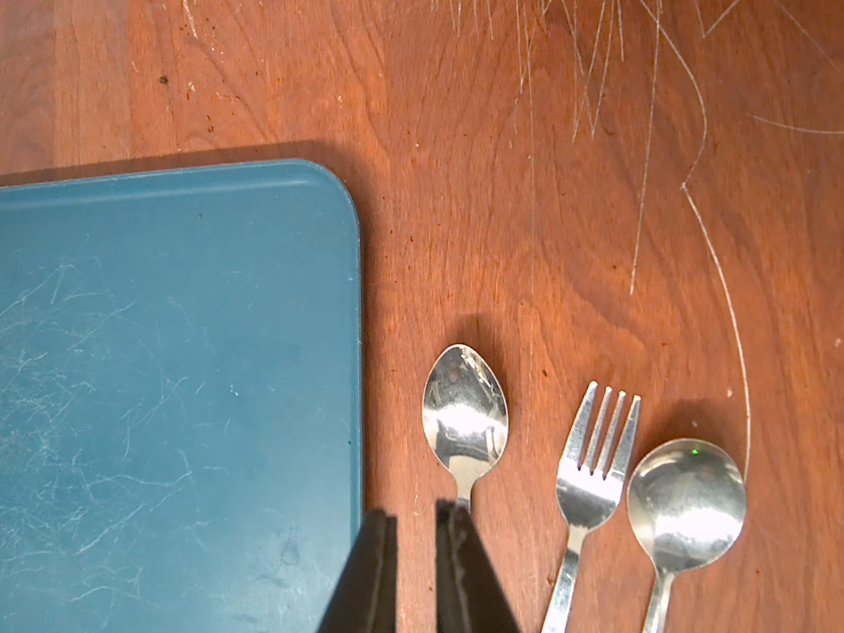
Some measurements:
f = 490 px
Input: Check the distance from my fingertips to the blue tray at x=123, y=322.
(A) 5.3 inches (B) 9.0 inches (C) 25.7 inches (D) 15.2 inches
Output: B
Input: Check the distance from my fingertips to the spoon at x=466, y=407.
(A) 4.0 inches (B) 2.2 inches
Output: A
